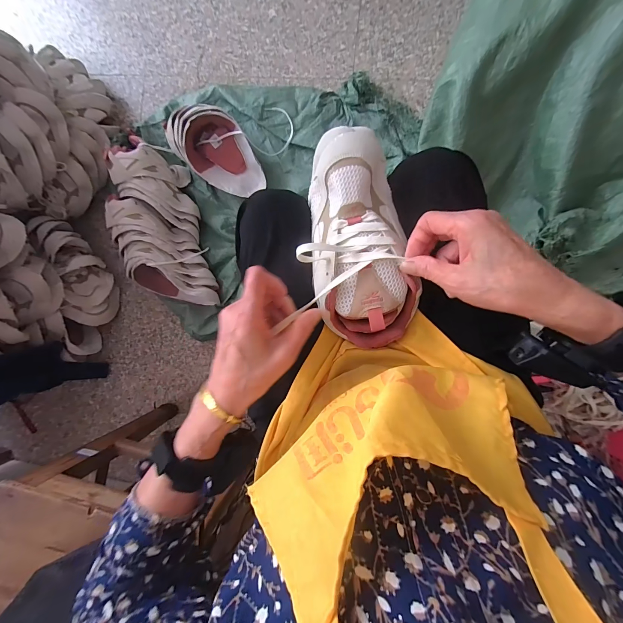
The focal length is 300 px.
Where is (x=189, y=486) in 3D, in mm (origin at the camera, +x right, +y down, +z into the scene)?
(-114, 163, 278)

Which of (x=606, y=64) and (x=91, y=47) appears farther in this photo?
(x=91, y=47)

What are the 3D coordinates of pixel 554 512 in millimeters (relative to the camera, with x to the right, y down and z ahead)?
(159, 131, 194)

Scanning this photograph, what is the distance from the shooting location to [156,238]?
0.755m

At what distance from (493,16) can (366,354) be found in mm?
669

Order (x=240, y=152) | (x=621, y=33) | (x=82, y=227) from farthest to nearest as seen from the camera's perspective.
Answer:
(x=82, y=227)
(x=240, y=152)
(x=621, y=33)

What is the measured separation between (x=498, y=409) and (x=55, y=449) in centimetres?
126.1

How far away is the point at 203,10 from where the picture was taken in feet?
2.918

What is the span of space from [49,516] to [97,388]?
1.782 feet

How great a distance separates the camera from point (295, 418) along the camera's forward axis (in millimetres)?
347

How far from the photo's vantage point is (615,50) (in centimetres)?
50.7

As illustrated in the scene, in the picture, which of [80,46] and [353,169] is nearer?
[353,169]

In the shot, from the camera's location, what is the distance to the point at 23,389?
805mm

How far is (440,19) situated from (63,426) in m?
1.614

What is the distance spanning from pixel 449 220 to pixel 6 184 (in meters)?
0.973

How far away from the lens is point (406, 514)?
0.651 feet

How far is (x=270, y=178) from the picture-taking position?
0.806 m

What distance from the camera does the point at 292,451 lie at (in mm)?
269

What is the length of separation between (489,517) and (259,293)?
0.798 ft

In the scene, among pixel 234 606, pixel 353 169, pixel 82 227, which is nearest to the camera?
pixel 234 606

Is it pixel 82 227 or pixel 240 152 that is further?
pixel 82 227

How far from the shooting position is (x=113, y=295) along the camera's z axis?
0.885m

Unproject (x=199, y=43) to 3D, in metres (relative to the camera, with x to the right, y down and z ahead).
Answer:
(-0.335, -0.800, 0.885)
